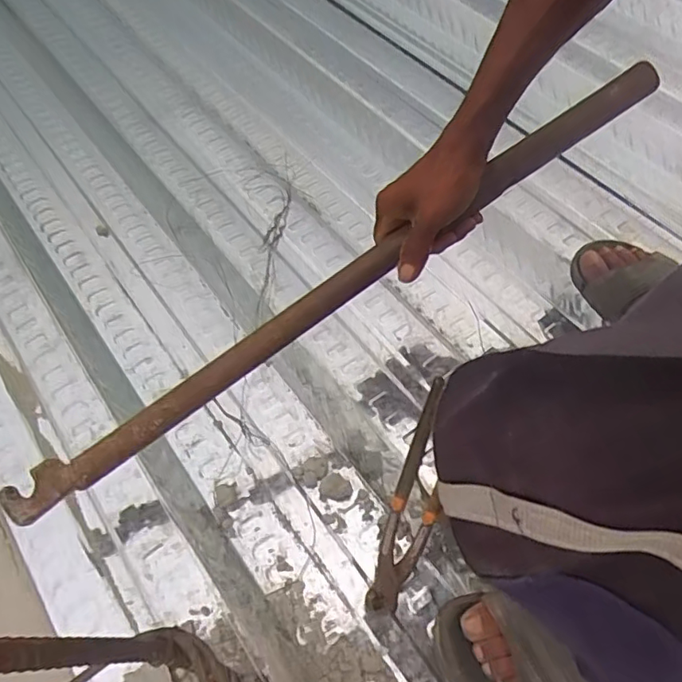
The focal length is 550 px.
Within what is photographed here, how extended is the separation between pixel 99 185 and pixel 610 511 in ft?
3.086

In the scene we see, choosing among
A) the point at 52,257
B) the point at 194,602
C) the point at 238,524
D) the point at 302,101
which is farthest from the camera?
the point at 302,101

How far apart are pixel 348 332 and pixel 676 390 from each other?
520 mm

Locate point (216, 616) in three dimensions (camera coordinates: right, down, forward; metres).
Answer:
(-0.106, 0.234, 0.472)

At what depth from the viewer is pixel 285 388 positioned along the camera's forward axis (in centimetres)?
66.1

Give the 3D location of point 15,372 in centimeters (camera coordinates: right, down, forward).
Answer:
(-36.5, 3.5, 63.5)

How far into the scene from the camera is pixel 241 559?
0.552 meters

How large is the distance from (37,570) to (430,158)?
1.663ft

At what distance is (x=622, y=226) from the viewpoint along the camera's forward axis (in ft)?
2.311

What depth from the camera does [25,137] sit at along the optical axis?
39.41 inches

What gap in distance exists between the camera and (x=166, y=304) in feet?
2.419

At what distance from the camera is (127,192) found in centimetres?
88.7

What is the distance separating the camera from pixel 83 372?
0.627m

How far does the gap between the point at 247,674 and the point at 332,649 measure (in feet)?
0.286

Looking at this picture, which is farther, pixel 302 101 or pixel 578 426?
pixel 302 101

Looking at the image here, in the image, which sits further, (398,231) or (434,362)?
(434,362)

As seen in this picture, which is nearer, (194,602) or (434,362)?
(194,602)

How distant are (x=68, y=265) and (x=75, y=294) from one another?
6.5 cm

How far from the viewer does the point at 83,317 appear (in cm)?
72.5

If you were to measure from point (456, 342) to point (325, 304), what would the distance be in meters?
0.256

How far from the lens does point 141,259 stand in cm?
78.5

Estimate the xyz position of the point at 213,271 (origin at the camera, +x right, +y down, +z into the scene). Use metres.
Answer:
(-0.166, -0.091, 0.730)

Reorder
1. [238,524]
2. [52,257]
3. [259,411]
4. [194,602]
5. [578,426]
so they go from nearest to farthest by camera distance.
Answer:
[578,426] → [194,602] → [238,524] → [259,411] → [52,257]
